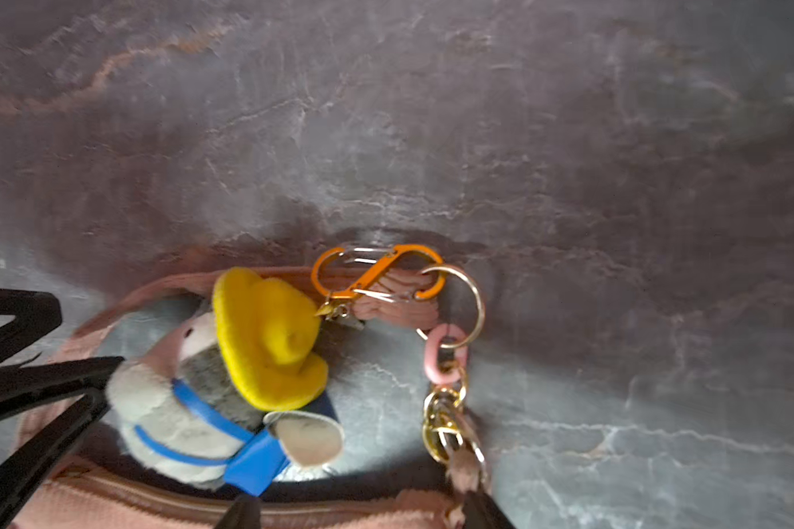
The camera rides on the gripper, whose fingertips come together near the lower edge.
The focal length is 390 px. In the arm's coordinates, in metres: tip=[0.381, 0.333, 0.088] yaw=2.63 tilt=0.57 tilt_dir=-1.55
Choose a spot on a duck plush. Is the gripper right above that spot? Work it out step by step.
Duck plush: at (224, 409)
Spot straight below the gripper: (411, 429)
Offset right in the picture ≈ -0.057 m
Offset up in the picture ≈ 0.015 m
Picture right, in the arm's axes = (cos(yaw), sin(yaw)) = (cos(2.63), sin(2.63)) = (-0.872, 0.490)
Picture up, in the arm's axes = (-sin(yaw), cos(yaw)) = (-0.490, -0.872)
Move = offset right × picture right + offset up × picture up = -0.057 × (-0.872, 0.490) + 0.015 × (-0.490, -0.872) = (0.042, -0.041) m
New position = tip + move = (0.381, 0.333) + (0.042, -0.041) = (0.423, 0.292) m
Distance to move = √(0.042² + (-0.041)²) = 0.059 m
Lined up (within 0.02 m)? 0.059 ≥ 0.02, so no
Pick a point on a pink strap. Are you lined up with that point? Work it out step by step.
Pink strap: at (441, 378)
Spot straight below the gripper: (411, 429)
Offset right in the picture ≈ 0.013 m
Offset up in the picture ≈ 0.022 m
Picture right, in the arm's axes = (cos(yaw), sin(yaw)) = (cos(2.63), sin(2.63)) = (-0.872, 0.490)
Picture up, in the arm's axes = (-sin(yaw), cos(yaw)) = (-0.490, -0.872)
Move = offset right × picture right + offset up × picture up = 0.013 × (-0.872, 0.490) + 0.022 × (-0.490, -0.872) = (-0.022, -0.013) m
New position = tip + move = (0.381, 0.333) + (-0.022, -0.013) = (0.359, 0.320) m
Distance to move = √((-0.022)² + (-0.013)²) = 0.026 m
Lined up (within 0.02 m)? 0.026 ≥ 0.02, so no
